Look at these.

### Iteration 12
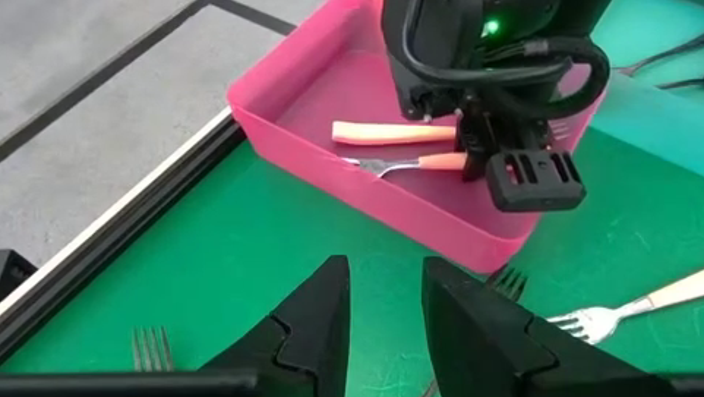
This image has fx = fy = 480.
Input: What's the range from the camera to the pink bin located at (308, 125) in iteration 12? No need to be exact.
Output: About 44 centimeters.

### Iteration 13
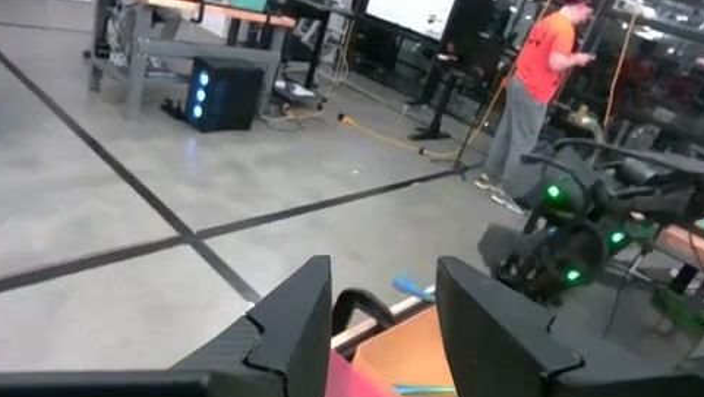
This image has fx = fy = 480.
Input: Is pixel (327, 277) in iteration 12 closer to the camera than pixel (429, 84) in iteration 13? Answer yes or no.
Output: Yes.
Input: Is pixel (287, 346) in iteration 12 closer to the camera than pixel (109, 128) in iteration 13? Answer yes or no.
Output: Yes.
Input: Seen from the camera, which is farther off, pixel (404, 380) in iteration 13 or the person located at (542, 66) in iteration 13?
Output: The person located at (542, 66) in iteration 13.
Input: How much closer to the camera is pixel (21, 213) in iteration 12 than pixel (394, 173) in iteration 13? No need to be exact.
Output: 232 centimeters.
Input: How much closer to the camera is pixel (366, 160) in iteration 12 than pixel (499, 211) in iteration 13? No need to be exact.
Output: 332 centimeters.
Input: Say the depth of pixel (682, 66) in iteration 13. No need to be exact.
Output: About 427 centimeters.
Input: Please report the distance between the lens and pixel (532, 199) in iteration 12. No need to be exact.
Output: About 27 centimeters.
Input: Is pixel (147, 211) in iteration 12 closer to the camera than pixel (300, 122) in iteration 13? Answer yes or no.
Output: Yes.
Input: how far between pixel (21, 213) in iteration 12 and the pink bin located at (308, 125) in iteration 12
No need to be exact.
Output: About 140 centimeters.
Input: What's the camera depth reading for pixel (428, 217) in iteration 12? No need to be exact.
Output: About 33 centimeters.
